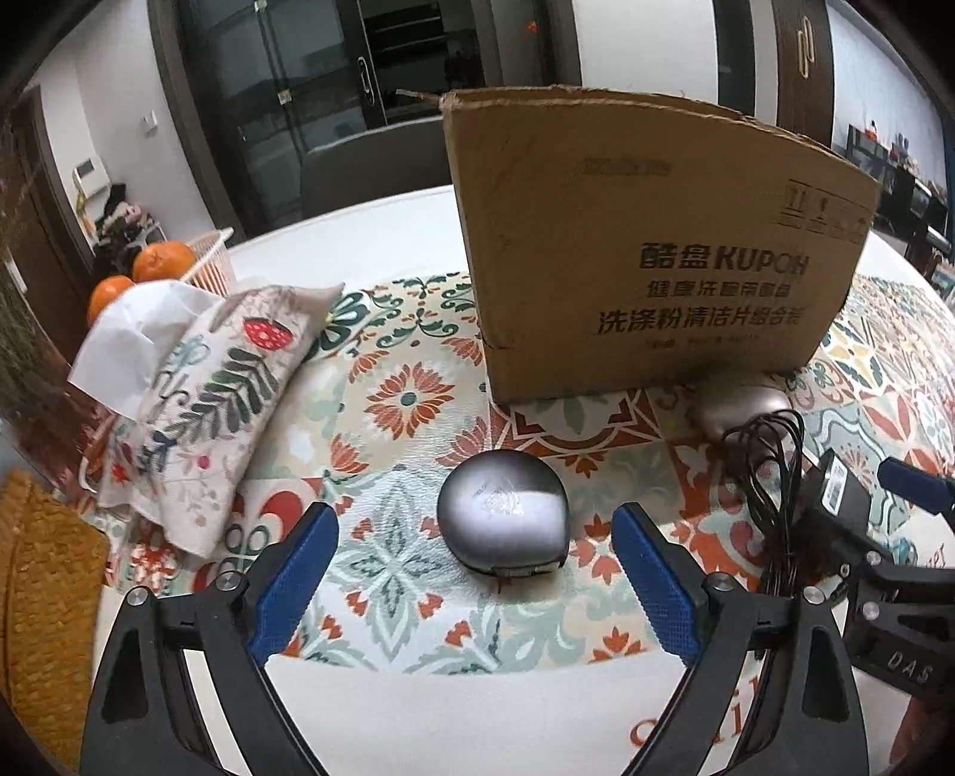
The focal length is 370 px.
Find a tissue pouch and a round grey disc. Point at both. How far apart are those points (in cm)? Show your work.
Tissue pouch: at (177, 462), depth ≈ 14.3 cm
Round grey disc: at (502, 505), depth ≈ 13.6 cm
Gap in the image plane ≈ 16.5 cm
Depth gap = 14.3 - 13.6 = 0.7 cm
Total distance = √(gap in the image plane² + depth gap²) = √(16.5² + 0.7²) = 16.5 cm
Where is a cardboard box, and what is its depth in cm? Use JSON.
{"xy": [644, 238], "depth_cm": 11.8}
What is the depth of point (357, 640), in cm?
13.0
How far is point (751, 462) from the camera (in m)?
0.142
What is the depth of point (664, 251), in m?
0.122
